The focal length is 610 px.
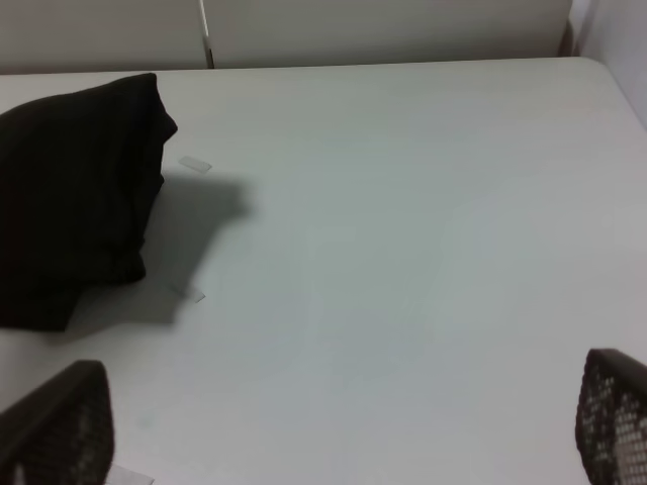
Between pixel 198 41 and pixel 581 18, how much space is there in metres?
0.417

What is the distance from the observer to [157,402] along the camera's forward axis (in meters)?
0.410

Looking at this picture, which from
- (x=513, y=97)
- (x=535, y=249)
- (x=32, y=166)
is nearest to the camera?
(x=32, y=166)

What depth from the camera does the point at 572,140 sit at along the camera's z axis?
58.3cm

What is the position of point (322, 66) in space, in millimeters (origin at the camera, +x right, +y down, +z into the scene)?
(-3, -197, 686)

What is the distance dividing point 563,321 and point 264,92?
37.1cm

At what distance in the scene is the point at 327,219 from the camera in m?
0.518

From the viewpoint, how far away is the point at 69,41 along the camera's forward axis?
2.129 feet

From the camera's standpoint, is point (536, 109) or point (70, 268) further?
point (536, 109)

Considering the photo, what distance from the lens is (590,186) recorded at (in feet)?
1.779

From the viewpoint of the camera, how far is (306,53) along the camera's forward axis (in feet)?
2.212

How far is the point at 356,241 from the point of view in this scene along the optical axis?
19.74 inches

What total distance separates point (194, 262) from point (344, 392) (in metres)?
0.163

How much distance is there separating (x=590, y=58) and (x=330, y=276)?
0.427 metres

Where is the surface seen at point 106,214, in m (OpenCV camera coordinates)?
(-0.154, -0.020, 0.436)

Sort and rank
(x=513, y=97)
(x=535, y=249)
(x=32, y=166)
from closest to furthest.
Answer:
(x=32, y=166) → (x=535, y=249) → (x=513, y=97)

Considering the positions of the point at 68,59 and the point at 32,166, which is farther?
the point at 68,59

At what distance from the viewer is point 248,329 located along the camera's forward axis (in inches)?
17.56

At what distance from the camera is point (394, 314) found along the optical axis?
45.3 cm

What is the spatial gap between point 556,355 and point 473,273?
8.6cm

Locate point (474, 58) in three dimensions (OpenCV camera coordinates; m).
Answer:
(0.167, -0.208, 0.694)

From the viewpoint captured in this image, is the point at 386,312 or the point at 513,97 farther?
the point at 513,97

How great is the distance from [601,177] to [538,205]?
71 millimetres
